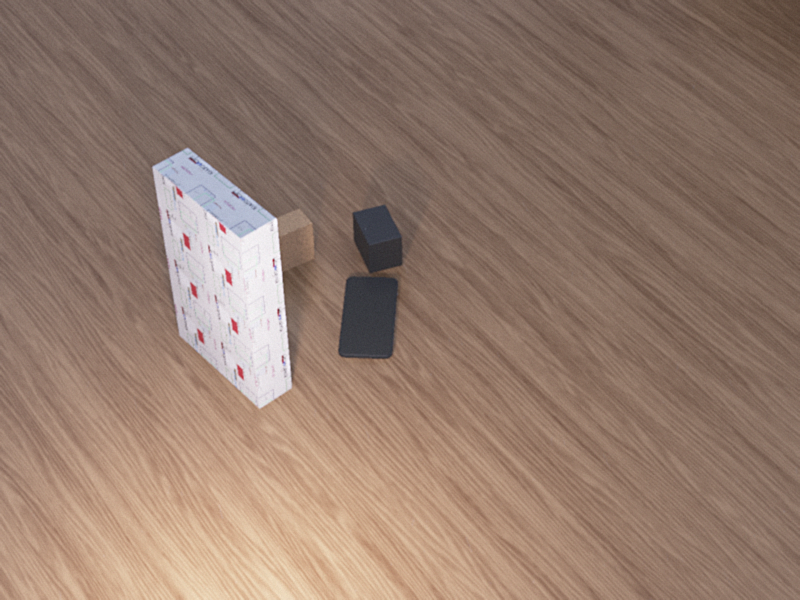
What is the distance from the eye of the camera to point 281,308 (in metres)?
2.03

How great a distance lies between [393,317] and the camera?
7.311 feet

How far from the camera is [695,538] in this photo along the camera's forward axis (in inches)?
77.18

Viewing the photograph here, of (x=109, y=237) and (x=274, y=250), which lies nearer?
(x=274, y=250)

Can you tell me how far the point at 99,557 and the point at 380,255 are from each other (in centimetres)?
62.3

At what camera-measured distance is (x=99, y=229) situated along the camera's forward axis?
2.38 m

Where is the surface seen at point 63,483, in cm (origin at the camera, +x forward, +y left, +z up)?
(203.2, 44.2, -24.1)

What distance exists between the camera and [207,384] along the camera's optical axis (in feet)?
7.06

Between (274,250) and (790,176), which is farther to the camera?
(790,176)

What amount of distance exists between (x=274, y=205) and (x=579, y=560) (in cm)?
79.2

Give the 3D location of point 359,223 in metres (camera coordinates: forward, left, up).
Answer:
(2.294, 0.060, 0.113)

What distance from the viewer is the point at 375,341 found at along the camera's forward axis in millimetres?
2195

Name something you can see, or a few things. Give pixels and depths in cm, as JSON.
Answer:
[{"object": "box", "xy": [377, 238], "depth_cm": 227.1}]

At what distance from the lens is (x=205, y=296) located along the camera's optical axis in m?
2.07

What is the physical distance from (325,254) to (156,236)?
264 millimetres

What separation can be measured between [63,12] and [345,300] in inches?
35.86

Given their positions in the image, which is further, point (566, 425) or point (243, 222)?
point (566, 425)

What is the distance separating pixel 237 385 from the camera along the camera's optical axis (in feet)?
7.02
